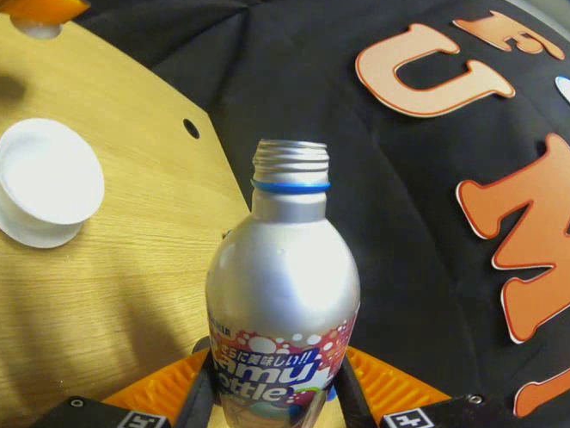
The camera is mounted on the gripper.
Input: From the camera's point of view, which is nearer: the spot at (465, 380) or the bottle at (284, 289)? Reply in plain English.
Output: The nearer one is the bottle at (284, 289).
Input: How far away from the viewer does the spot at (478, 86) sit? Reply in plain English.
Output: The camera is 391 mm from the spot at (478, 86).
Input: What depth would a depth sensor at the camera report for the spot at (258, 298)? Reply in plain English.
Output: Depth: 85 mm.
Input: Report the depth value at the spot at (182, 210). Reply in plain English.
Output: 375 mm or so.
Input: Report the depth value at the spot at (301, 27). Reply in plain English.
Output: About 478 mm from the camera.
Input: Compute the depth of the spot at (311, 356) in camera coordinates. Reply in plain English.
Output: 89 mm.
Input: How far does the spot at (171, 306) lie from the point of view of this shot? Reply in plain English.
Output: Looks like 255 mm.
